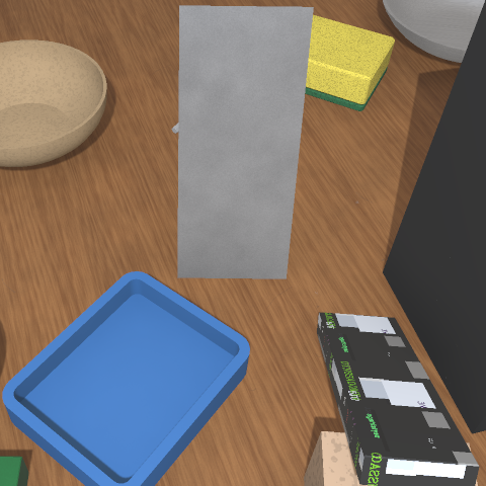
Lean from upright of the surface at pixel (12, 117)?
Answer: 90°
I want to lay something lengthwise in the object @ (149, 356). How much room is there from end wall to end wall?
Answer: 10 cm
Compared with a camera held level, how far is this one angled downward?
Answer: 49°
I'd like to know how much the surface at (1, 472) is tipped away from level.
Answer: 0°
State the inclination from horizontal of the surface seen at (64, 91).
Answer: 37°
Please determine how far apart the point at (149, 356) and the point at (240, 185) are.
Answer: 11 cm
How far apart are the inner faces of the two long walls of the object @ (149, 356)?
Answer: 8 cm
